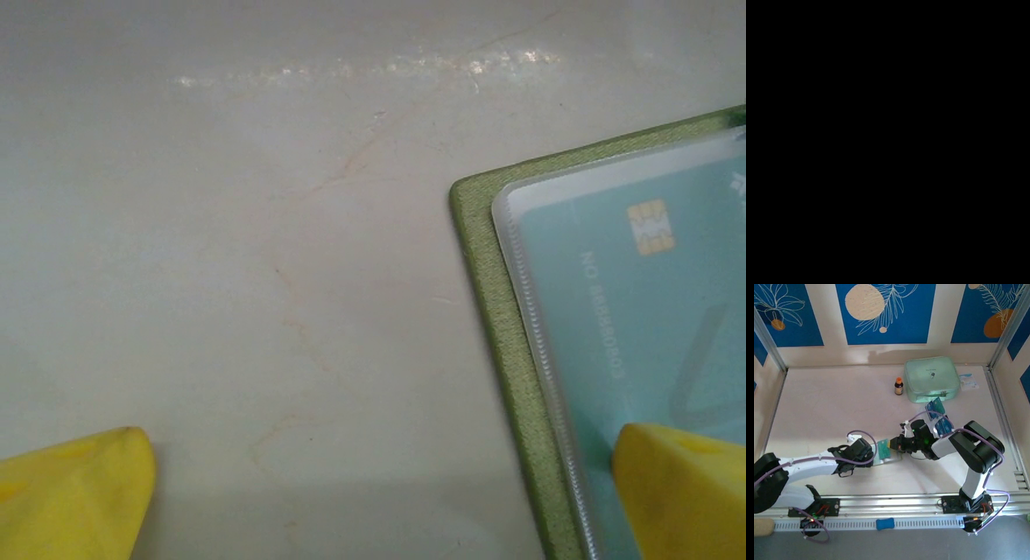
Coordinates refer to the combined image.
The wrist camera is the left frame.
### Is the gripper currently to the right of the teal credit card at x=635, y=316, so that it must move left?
No

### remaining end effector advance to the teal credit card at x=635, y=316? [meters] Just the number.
0.02

